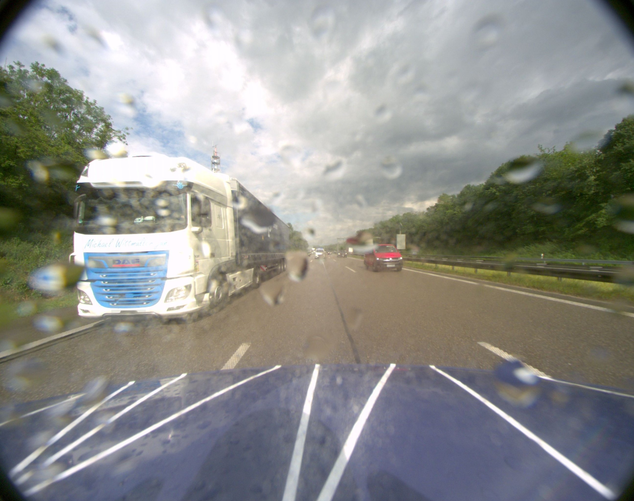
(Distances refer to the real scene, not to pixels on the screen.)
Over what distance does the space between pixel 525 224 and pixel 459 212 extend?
15.5 m

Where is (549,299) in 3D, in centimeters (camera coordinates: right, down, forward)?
(724, 144, 698)

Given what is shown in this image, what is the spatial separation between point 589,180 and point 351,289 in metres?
40.2

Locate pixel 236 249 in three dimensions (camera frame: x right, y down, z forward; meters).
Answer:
(-2.70, -0.10, 7.36)

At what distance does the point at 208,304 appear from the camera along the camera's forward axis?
5271 millimetres

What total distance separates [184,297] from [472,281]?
11.9m

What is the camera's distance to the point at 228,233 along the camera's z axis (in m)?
6.77

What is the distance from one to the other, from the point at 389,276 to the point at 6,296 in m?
16.9

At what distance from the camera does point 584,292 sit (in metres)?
6.64

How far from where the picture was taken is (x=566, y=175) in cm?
3476

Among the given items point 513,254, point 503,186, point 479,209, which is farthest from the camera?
point 479,209

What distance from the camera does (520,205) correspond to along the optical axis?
36.3 meters

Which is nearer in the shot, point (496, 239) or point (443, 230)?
point (496, 239)

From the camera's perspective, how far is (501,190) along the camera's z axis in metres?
41.5

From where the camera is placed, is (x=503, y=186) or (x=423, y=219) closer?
(x=503, y=186)

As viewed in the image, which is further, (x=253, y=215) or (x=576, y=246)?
(x=576, y=246)

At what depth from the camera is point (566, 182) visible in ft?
106

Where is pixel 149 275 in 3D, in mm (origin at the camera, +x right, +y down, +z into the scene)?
(-3473, 451, 4577)

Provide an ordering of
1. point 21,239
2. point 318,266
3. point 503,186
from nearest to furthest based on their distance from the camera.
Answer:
point 21,239, point 318,266, point 503,186

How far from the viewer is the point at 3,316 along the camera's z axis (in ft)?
24.6

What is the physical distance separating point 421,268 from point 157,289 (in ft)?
54.7

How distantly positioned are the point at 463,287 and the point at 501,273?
1891mm

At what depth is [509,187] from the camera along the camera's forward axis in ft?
131
